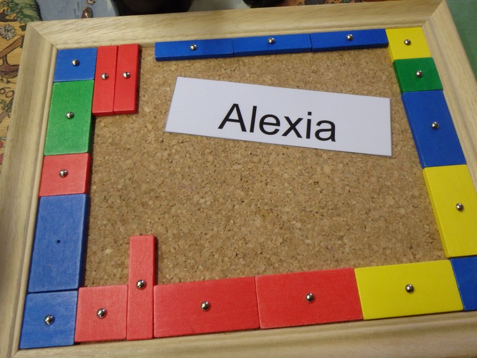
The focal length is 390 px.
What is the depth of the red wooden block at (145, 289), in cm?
19.4
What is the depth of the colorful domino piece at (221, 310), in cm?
19.1
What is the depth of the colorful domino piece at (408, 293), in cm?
19.4
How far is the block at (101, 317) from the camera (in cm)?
18.9
